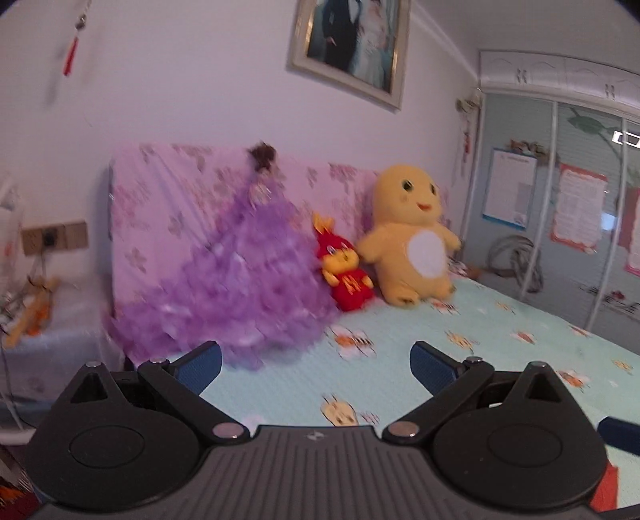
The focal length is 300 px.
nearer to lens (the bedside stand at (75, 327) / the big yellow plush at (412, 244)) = the bedside stand
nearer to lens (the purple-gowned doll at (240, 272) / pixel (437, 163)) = the purple-gowned doll at (240, 272)
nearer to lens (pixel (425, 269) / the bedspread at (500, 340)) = the bedspread at (500, 340)
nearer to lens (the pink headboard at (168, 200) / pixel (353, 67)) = the pink headboard at (168, 200)
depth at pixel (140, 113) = 74.0 centimetres
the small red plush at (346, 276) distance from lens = 105.2 centimetres
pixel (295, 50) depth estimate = 96.0 centimetres
